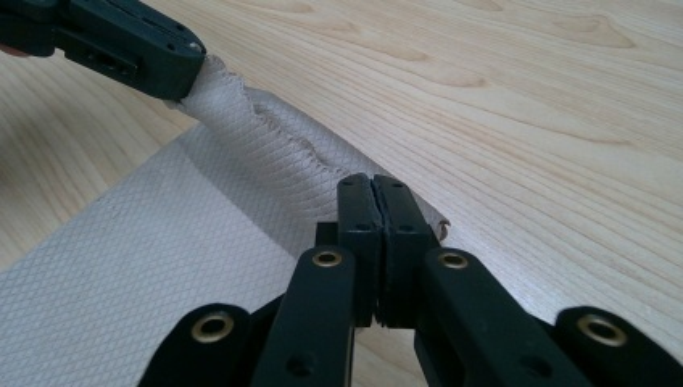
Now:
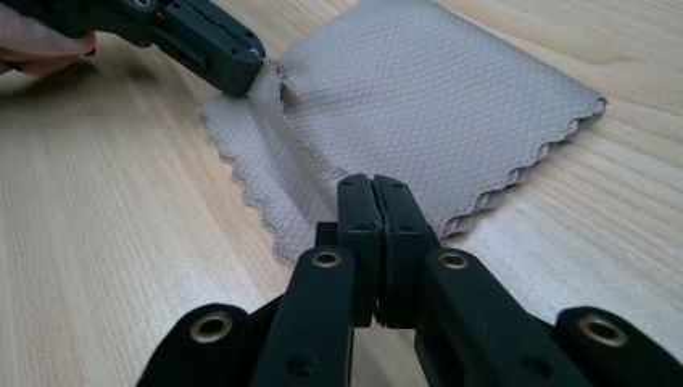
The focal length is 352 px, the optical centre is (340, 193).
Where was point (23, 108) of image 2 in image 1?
out of view
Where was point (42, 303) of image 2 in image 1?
out of view
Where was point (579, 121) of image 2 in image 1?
hidden
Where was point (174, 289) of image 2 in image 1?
out of view
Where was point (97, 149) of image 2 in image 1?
out of view
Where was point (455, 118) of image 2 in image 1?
hidden
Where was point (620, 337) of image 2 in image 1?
on the gripper
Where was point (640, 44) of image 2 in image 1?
hidden
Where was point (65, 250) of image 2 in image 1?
out of view
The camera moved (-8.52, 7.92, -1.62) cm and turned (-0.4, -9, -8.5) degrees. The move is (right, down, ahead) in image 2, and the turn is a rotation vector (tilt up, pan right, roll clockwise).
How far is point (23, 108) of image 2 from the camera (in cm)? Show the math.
Match in image 1: out of view, so can't triangulate
Estimated depth ≈ 20.5 cm
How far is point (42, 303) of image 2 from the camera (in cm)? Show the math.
Match in image 1: out of view, so can't triangulate
Estimated depth ≈ 13.2 cm
